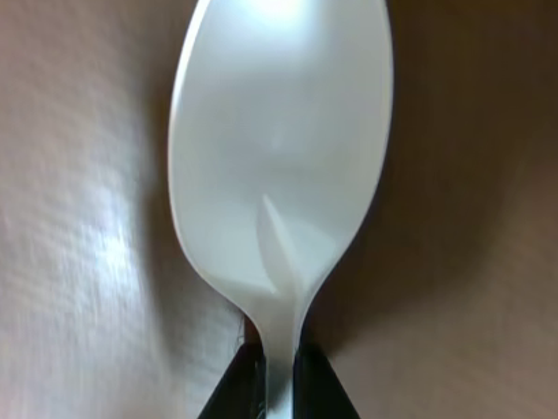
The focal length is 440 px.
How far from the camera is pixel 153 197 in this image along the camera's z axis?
0.087 m

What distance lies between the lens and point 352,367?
104mm

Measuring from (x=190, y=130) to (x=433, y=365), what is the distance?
0.077 m

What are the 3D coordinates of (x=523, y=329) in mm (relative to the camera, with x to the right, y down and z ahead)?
(55, 27, 100)

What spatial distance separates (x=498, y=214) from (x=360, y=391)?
0.052 metres

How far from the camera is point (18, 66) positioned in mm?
77

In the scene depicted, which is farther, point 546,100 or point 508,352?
point 508,352

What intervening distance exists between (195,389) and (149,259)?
0.036 meters

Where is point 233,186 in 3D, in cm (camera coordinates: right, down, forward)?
(-0.8, -0.4, 7.8)

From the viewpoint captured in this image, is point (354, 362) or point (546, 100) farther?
point (354, 362)

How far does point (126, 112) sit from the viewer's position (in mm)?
81

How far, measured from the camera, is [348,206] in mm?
81

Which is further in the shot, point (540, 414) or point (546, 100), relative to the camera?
point (540, 414)

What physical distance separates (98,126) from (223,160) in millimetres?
25

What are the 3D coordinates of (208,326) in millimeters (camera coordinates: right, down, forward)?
(-16, 26, 99)

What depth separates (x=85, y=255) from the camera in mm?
92

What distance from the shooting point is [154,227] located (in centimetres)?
8.9

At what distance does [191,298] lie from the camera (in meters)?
0.096

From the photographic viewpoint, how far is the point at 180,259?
0.302 ft

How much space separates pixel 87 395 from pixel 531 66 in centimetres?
11.9
